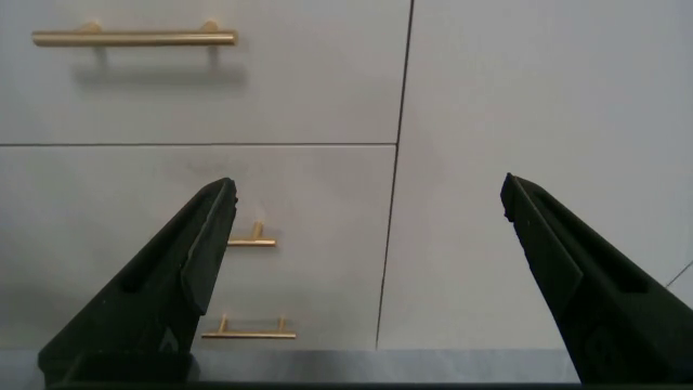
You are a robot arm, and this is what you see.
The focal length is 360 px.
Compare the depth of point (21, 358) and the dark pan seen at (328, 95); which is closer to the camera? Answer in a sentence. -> I'd need a view that shows the dark pan, and this one doesn't.
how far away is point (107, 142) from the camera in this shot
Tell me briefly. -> 33.8 cm, roughly.
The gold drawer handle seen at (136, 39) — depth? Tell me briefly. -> Maybe 24.9 cm.
